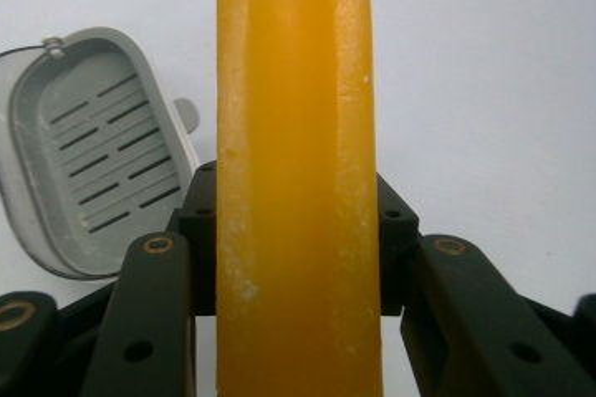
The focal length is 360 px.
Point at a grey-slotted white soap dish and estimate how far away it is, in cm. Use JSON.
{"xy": [88, 161], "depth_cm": 19.0}
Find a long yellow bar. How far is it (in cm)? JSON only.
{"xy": [297, 290], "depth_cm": 6.8}
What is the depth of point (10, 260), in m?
0.207
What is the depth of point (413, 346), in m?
0.078
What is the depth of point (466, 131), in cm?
23.9
